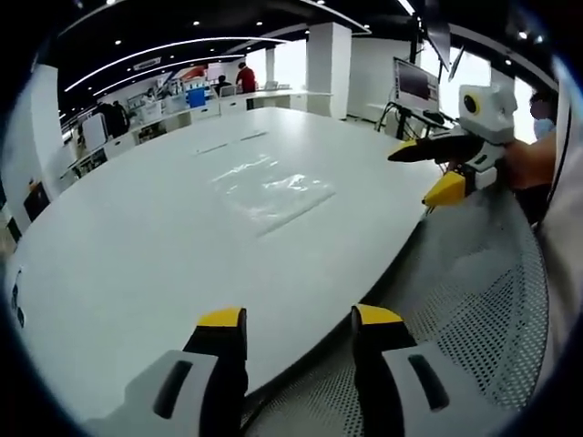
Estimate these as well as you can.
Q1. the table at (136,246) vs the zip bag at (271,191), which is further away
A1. zip bag

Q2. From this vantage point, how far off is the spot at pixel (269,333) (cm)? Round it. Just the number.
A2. 16

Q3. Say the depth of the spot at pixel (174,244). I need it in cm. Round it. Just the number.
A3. 25

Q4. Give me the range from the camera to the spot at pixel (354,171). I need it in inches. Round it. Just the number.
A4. 17

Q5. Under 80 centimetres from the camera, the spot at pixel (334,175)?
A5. yes

